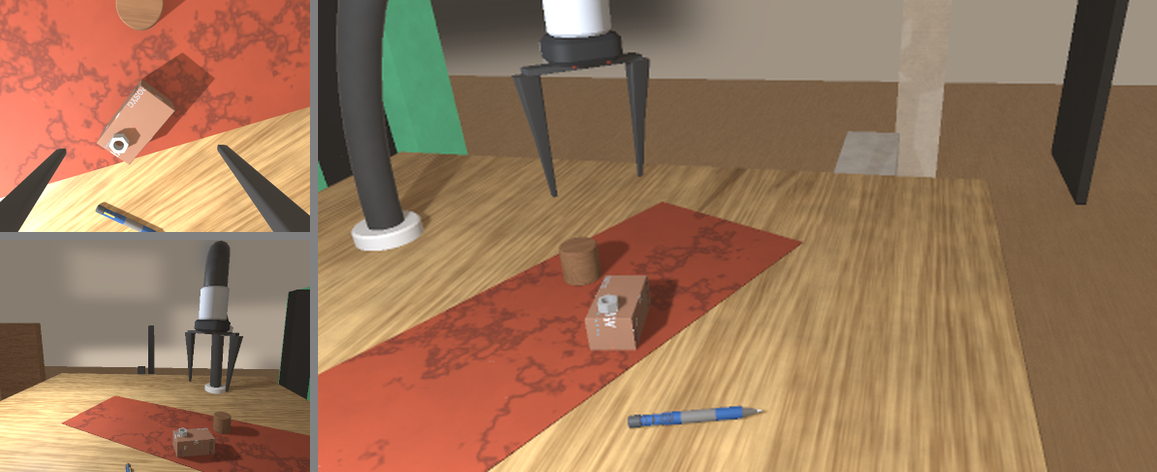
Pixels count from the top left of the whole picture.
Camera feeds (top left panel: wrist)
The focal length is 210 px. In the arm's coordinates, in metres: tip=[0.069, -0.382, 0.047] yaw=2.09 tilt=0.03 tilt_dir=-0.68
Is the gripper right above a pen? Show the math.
Pen: pixel (123, 219)
Spot straight below the gripper: (144, 98)
Gap right in the picture ≈ -0.035 m
Gap up in the picture ≈ -0.196 m
Picture right, in the arm's axes = (cos(yaw), sin(yaw)) = (cos(2.09), sin(2.09)) = (-0.496, 0.868)
Picture up, in the arm's axes = (-sin(yaw), cos(yaw)) = (-0.868, -0.496)
Move = gap right · picture right + gap up · picture up = -0.035 · (-0.496, 0.868) + (-0.196) · (-0.868, -0.496) = (0.187, 0.067) m
Target = tip + move = (0.069, -0.382) + (0.187, 0.067) = (0.256, -0.315) m
Length of the move = √(0.187² + 0.067²) = 0.199 m
Lined up (within 0.02 m)? 0.199 ≥ 0.02, so no
